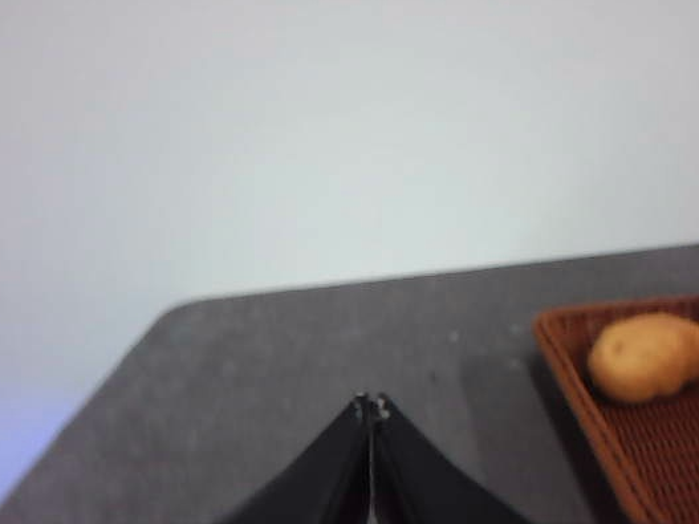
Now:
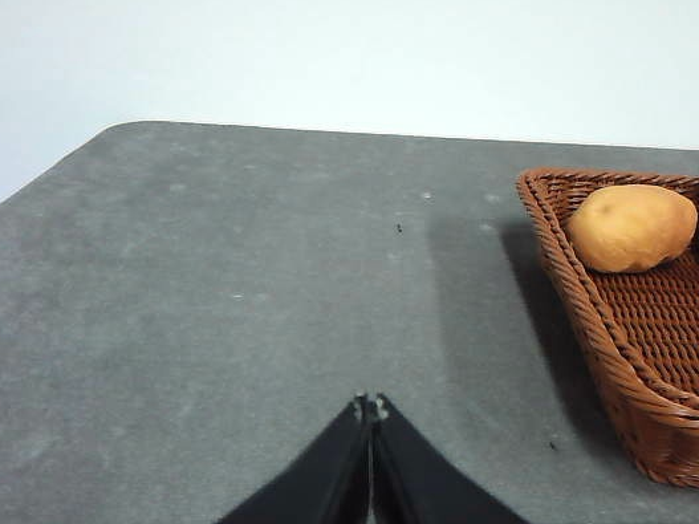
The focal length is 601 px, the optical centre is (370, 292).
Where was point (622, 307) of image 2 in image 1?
[648, 440]
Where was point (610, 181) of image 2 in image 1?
[620, 313]
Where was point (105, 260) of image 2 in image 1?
[174, 456]
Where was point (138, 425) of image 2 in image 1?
out of view
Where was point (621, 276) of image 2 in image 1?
[650, 406]
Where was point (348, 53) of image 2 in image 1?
[364, 214]
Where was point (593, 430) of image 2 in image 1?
out of view
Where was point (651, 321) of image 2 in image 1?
[683, 451]
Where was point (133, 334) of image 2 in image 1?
out of view
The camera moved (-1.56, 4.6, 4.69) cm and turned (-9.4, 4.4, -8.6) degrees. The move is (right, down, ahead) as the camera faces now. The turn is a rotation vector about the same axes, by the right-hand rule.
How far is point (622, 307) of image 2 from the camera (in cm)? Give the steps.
Match in image 1: (648, 440)
Lens distortion: small
Corrected for the turn = (648, 440) rotated by (9.4, -4.4, 8.6) degrees = (570, 370)
Parallax in y = 370 - 307 = 63 px
Pixels from centre = 370 - 292 = 78 px
Depth = (focal length * move down - pixels from centre * move ahead) / parallax = (601 * 4.6 - 78 * 4.69) / 63 = (2764.6 - 365.82) / 63 = 2398.78 / 63 = 38.1 cm
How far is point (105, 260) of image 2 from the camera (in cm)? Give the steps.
Match in image 1: (174, 456)
Lens distortion: small
Corrected for the turn = (174, 456) rotated by (9.4, -4.4, 8.6) degrees = (112, 323)
Parallax in y = 323 - 260 = 63 px
Pixels from centre = 323 - 292 = 31 px
Depth = (focal length * move down - pixels from centre * move ahead) / parallax = (601 * 4.6 - 31 * 4.69) / 63 = (2764.6 - 145.39) / 63 = 2619.21 / 63 = 41.6 cm
